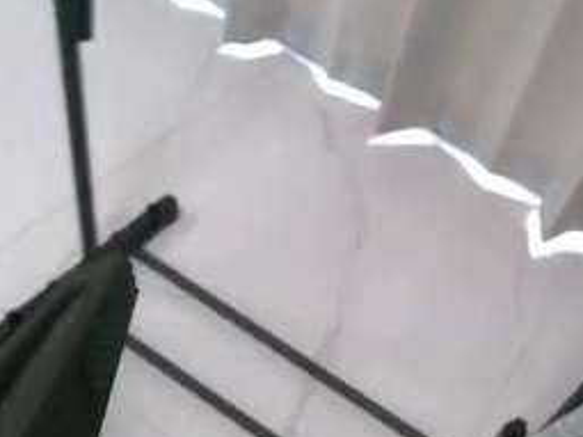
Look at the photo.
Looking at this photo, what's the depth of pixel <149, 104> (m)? 1.576 meters
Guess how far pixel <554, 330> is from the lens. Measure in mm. 1332 millimeters
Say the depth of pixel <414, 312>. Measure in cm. 131.5 centimeters
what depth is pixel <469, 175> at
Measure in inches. 62.2 inches
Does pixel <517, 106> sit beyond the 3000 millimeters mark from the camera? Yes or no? no
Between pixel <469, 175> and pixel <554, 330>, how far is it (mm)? 404 millimeters
